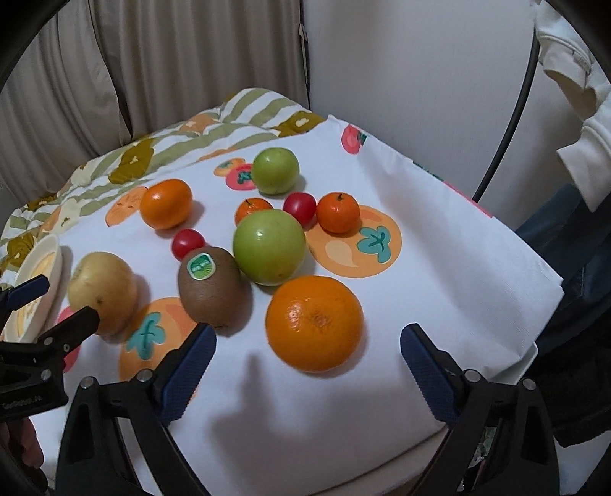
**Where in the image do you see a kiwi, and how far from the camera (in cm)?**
(213, 291), 14.3 centimeters

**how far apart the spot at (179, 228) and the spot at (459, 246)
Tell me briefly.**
Looks like 26.5 centimeters.

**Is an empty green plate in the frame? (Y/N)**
N.

